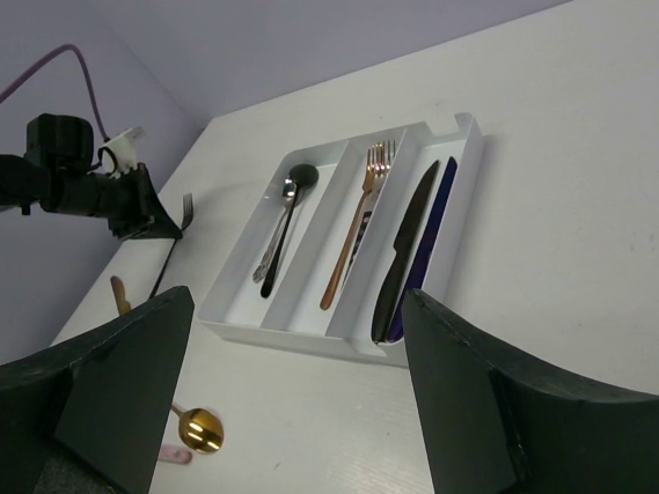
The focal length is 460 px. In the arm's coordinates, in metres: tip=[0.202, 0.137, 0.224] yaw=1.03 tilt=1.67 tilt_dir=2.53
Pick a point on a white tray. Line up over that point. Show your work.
White tray: pixel (292, 339)
Spot straight below the gripper: (502, 488)
Gap right in the image: about -0.140 m
Gap up in the image: about 0.144 m
Image right, in the arm's axes = (cos(yaw), sin(yaw)) = (cos(1.03), sin(1.03)) = (0.515, 0.857)
Image up, in the arm's axes = (-sin(yaw), cos(yaw)) = (-0.857, 0.515)
Move = gap right * image right + gap up * image up = -0.140 * (0.515, 0.857) + 0.144 * (-0.857, 0.515) = (-0.196, -0.046) m
Target = tip + move = (0.202, 0.137) + (-0.196, -0.046) = (0.006, 0.091) m
Length of the move = sqrt((-0.196)^2 + (-0.046)^2) = 0.201 m
Lined up before the move (within 0.02 m)? 0.201 >= 0.02, so no
